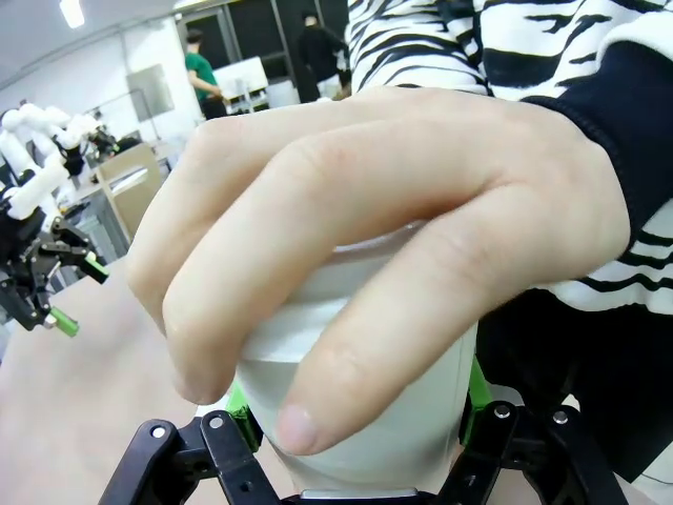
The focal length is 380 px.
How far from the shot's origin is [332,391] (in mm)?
67

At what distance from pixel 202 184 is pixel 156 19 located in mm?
6697

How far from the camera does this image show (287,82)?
4.419m

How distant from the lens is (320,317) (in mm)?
85

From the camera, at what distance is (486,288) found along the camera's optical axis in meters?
0.067

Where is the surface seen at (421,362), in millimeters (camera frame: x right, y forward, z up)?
(16, 68, -19)

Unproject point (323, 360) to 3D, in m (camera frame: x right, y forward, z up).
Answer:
(-0.002, 0.069, -0.018)

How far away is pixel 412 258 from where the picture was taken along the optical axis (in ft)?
0.228

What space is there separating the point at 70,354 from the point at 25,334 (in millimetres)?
222

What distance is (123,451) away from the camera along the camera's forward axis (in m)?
0.310

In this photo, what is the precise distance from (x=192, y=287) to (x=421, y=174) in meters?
0.050

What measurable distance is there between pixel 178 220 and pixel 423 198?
5.4 cm

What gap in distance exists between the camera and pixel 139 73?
4.976m

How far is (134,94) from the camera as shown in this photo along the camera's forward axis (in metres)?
5.040

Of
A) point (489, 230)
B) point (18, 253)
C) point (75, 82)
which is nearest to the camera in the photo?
point (489, 230)

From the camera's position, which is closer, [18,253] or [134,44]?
[18,253]

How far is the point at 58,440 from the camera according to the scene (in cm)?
32.9

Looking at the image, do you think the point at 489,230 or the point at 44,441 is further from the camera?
the point at 44,441

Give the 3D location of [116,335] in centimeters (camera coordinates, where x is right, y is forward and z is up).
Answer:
(-32.7, 49.6, -11.1)

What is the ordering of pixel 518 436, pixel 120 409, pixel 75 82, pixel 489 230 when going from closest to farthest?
pixel 489 230 < pixel 518 436 < pixel 120 409 < pixel 75 82

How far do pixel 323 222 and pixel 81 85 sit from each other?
6469 mm

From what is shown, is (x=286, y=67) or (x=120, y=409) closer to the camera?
(x=120, y=409)
